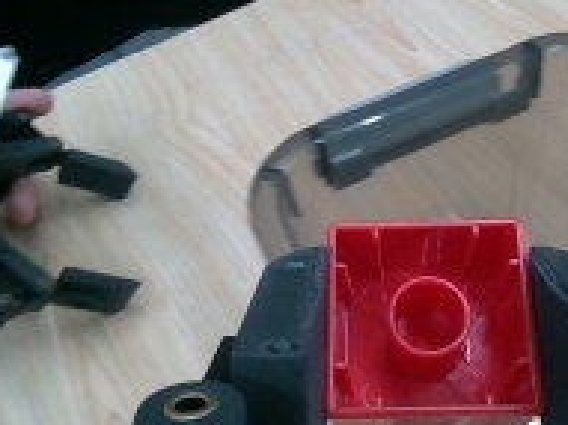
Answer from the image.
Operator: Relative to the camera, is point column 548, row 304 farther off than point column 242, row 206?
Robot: Nope.
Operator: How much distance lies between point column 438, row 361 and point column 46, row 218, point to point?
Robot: I'd say 14.3 inches.
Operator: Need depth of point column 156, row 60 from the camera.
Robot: It's roughly 19.5 inches from the lens.
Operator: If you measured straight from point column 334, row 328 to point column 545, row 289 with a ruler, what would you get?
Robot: The distance is about 1.3 inches.
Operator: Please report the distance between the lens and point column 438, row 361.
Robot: Point column 438, row 361 sits about 3.6 inches away.
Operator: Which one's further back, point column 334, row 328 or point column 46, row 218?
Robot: It would be point column 46, row 218.
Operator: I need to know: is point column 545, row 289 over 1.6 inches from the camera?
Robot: Yep.
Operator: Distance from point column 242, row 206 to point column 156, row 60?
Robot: Estimated: 6.3 inches.
